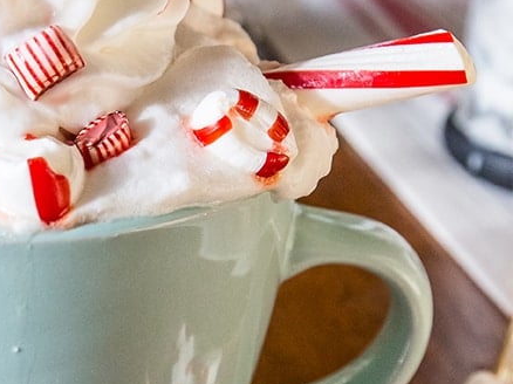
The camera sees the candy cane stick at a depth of 37.2 cm.
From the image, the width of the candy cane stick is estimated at 1.1 cm.
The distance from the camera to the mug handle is 40.6 cm.
